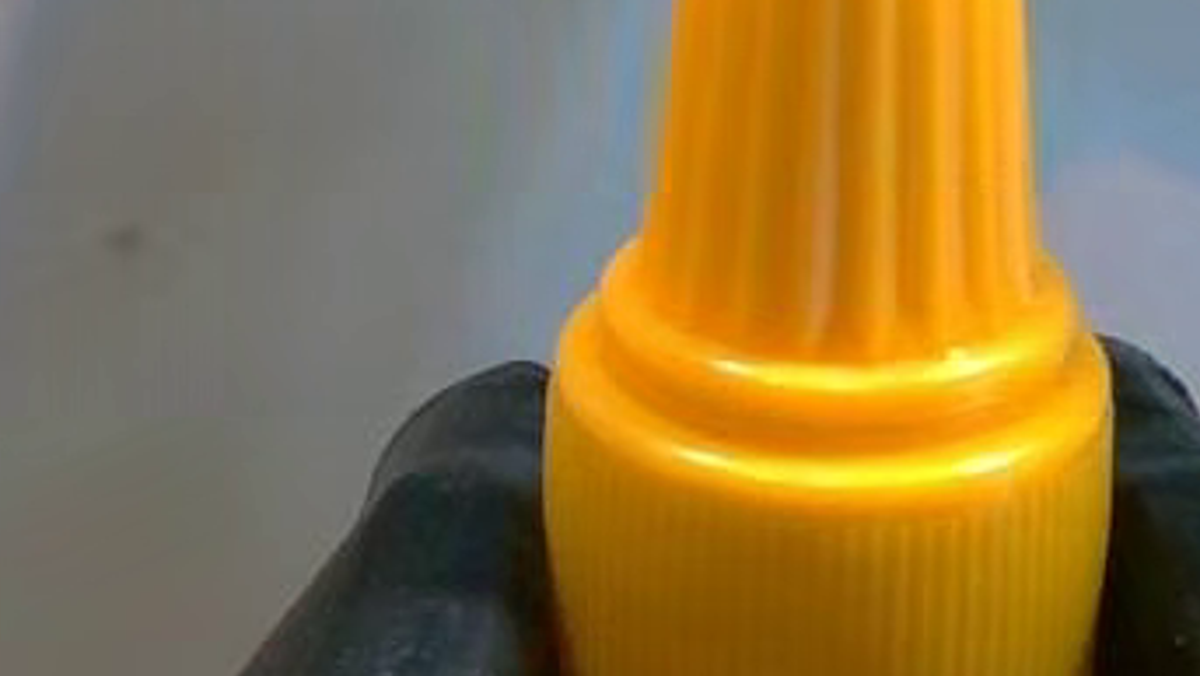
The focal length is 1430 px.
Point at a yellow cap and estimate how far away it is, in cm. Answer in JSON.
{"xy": [830, 397], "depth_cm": 5.9}
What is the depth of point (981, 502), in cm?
6.0
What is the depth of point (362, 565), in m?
0.069
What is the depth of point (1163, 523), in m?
0.069
